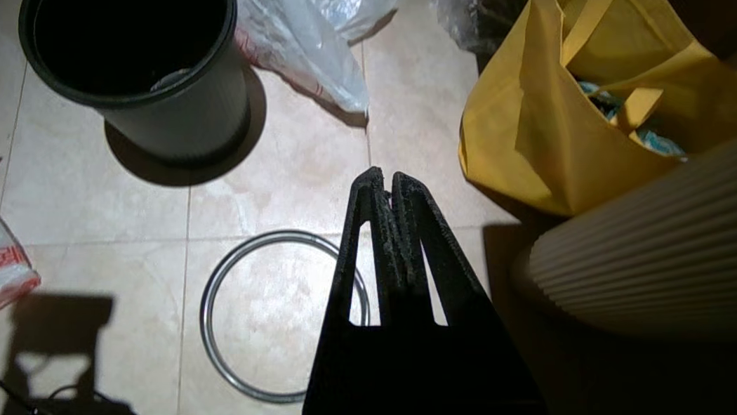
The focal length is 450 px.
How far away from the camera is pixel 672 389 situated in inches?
28.15

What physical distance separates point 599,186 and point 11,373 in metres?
0.860

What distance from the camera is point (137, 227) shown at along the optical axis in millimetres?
720

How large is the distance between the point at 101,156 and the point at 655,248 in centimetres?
80.2

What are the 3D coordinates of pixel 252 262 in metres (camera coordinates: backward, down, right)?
(-0.716, 0.088, -0.187)

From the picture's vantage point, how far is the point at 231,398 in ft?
2.156

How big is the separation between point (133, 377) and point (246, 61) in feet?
1.835

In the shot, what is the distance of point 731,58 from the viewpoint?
73.6 cm

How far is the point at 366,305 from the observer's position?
0.708 metres

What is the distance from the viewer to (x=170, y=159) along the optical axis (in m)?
0.708

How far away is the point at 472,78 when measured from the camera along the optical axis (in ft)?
2.742

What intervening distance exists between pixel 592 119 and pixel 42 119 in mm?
848

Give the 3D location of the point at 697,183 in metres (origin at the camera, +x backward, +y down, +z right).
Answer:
(-0.368, -0.019, 0.265)

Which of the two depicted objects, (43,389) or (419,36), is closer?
(43,389)

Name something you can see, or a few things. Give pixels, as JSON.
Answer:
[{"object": "grey hoop", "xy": [283, 315]}]

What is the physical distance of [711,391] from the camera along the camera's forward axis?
72.0 cm

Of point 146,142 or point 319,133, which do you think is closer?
point 146,142

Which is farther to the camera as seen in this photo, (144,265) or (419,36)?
(419,36)
